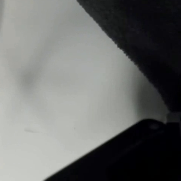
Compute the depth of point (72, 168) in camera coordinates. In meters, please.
0.099
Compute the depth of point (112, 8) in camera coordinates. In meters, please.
0.148
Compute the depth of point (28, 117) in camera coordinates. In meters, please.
0.211
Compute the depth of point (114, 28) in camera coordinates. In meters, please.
0.150
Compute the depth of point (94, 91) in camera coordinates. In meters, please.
0.191
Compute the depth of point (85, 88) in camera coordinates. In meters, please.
0.192
